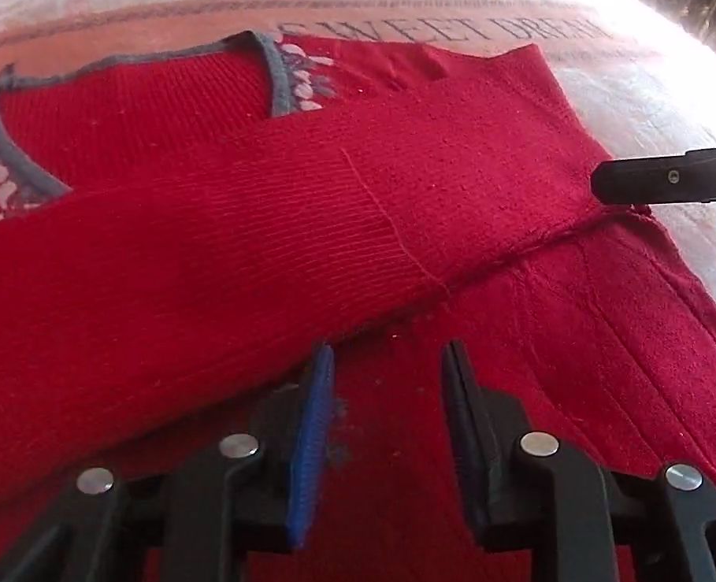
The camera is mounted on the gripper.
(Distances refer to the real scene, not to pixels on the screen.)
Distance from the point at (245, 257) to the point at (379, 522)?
~9.6cm
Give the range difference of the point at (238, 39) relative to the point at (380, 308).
~8.8cm
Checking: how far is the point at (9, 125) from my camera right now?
~18.0cm
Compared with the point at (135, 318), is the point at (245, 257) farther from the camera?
Yes
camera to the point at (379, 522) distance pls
~12.7cm
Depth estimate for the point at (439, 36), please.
~33.1cm
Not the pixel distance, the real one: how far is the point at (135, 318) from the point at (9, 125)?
~13.7cm
